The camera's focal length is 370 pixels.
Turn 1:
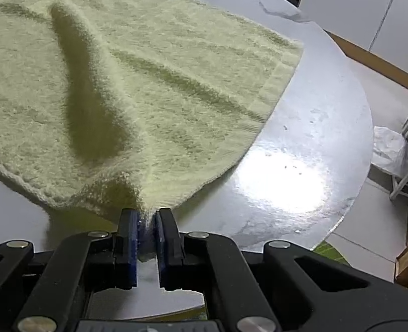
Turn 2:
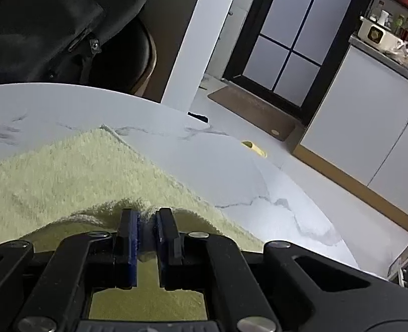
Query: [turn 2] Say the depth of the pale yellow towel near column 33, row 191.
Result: ~321 millimeters
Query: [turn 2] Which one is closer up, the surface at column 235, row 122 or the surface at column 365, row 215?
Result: the surface at column 365, row 215
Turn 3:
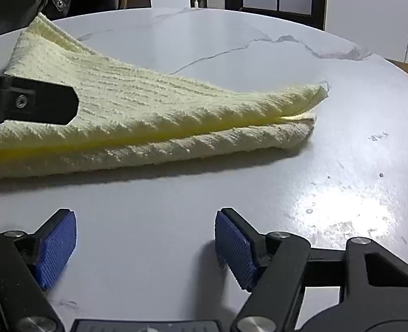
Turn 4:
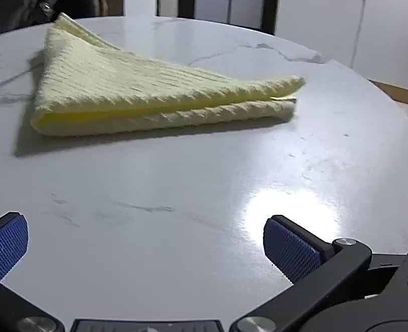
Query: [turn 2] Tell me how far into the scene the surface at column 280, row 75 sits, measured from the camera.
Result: ~2555 millimeters
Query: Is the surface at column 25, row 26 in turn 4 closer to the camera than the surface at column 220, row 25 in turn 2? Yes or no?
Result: yes
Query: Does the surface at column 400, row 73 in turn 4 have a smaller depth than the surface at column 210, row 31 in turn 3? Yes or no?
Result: no
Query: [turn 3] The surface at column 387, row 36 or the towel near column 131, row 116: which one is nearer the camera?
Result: the towel near column 131, row 116
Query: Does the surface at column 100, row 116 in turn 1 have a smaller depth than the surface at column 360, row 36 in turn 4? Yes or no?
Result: yes
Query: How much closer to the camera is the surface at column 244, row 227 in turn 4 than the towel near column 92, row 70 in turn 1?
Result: 46 millimeters
